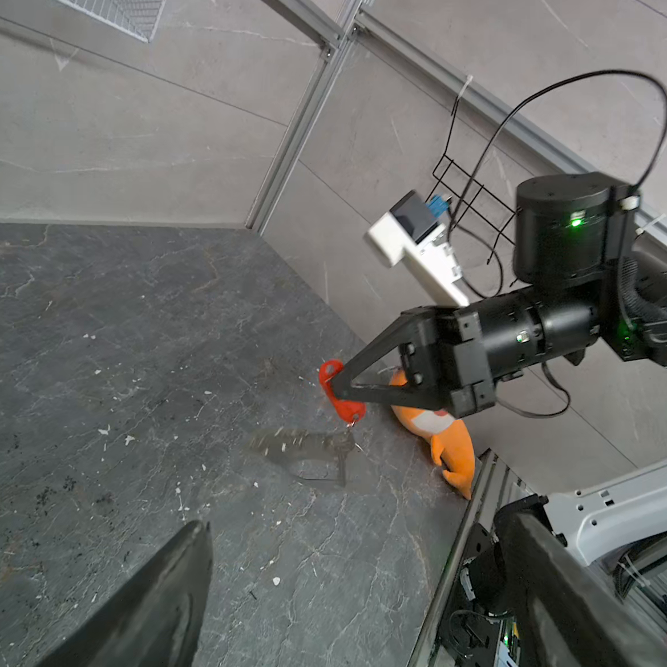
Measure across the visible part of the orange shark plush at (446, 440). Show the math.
Real size: about 7.7 cm
Edges: (430, 453), (465, 426)
Apparent size = sqrt((465 - 430)^2 + (453 - 426)^2) = 44 px
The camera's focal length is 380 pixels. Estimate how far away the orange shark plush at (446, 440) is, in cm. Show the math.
Distance = focal length * real size / apparent size = 380 * 7.7 / 44 = 66.5 cm
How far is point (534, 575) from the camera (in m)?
0.078
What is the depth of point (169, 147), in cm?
66.1
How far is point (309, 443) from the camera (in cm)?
53.7
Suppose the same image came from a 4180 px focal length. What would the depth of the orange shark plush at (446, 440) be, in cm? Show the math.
Distance = focal length * real size / apparent size = 4180 * 7.7 / 44 = 731.5 cm
